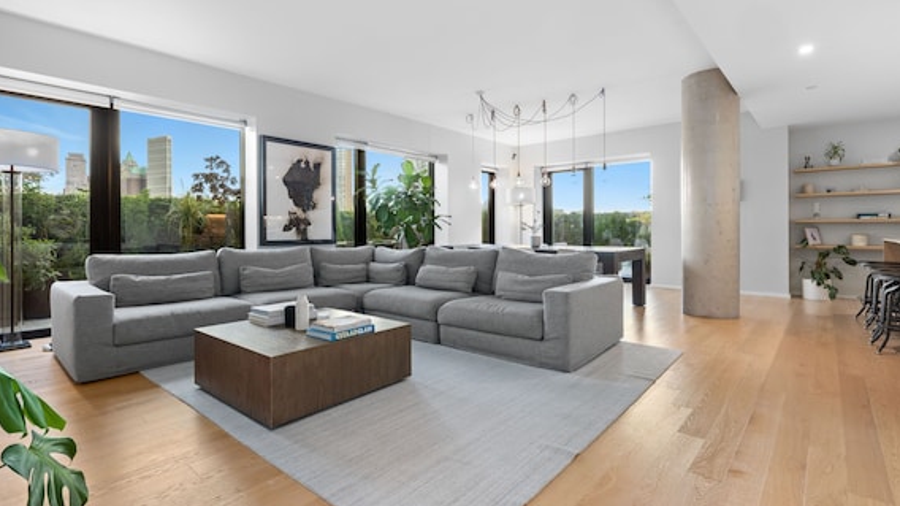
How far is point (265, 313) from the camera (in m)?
3.04
